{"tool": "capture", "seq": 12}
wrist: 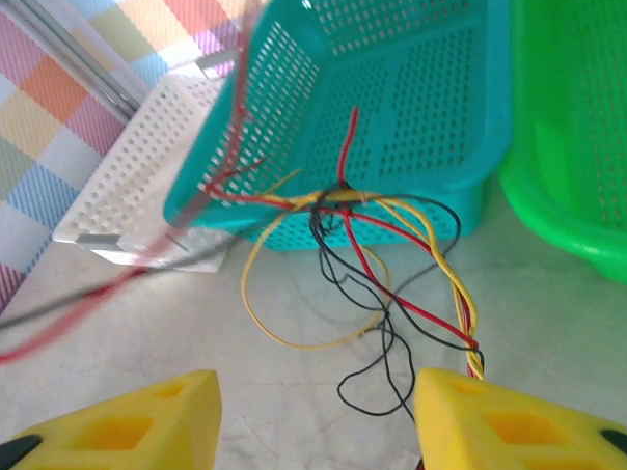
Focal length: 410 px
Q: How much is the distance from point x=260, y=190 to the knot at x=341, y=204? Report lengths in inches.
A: 7.3
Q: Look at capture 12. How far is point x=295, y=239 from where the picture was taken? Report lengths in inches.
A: 13.4
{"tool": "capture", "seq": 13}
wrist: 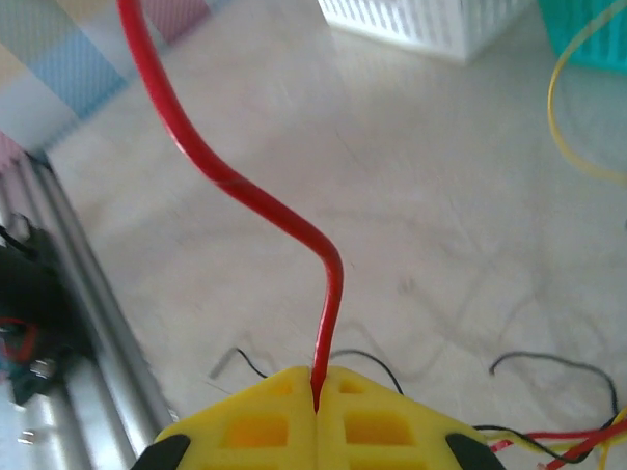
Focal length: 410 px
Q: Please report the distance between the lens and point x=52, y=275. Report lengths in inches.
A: 14.5
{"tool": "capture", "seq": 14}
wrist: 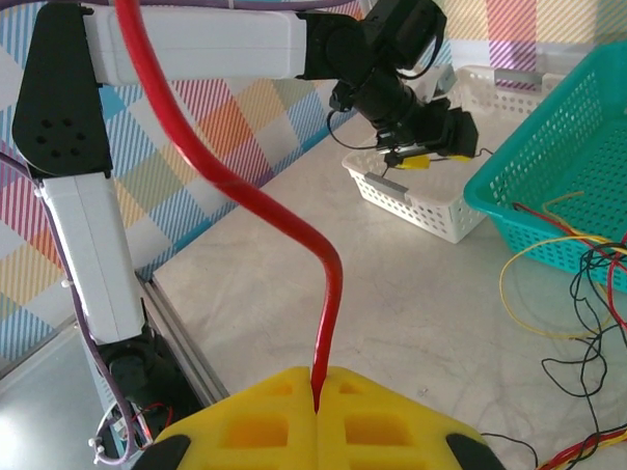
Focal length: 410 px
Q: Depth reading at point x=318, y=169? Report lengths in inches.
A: 31.1
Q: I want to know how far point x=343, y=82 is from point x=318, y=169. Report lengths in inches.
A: 14.5
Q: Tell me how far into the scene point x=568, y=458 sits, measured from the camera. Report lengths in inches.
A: 13.3
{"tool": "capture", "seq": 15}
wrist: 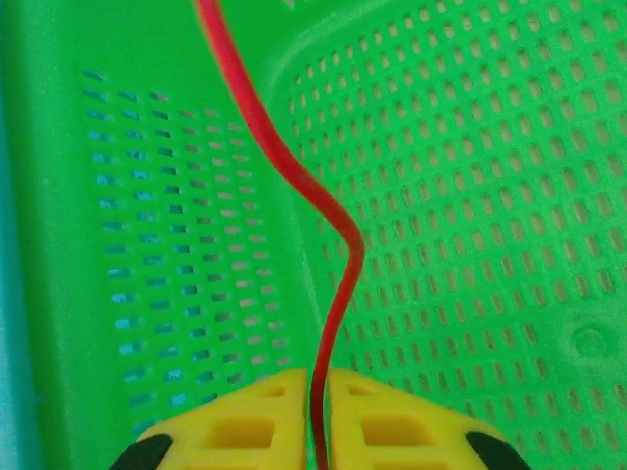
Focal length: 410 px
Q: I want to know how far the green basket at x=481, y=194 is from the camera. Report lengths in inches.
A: 5.8
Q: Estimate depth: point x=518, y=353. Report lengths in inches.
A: 5.5
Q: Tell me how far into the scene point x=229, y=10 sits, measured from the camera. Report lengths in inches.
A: 6.4
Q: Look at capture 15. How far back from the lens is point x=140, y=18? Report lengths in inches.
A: 5.7
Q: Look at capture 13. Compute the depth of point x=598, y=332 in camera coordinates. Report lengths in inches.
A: 8.0
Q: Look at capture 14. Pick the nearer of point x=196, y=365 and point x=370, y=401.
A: point x=370, y=401
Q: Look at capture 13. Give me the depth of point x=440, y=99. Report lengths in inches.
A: 12.9
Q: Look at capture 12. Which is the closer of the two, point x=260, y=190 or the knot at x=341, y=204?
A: knot at x=341, y=204
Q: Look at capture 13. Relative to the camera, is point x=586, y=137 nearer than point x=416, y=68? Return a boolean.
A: True
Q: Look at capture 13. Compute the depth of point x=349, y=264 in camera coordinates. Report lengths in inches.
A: 10.9
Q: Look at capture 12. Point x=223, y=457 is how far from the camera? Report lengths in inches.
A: 11.8
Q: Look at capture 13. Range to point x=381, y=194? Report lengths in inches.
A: 11.7
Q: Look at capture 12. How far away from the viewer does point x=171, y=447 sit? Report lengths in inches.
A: 2.6
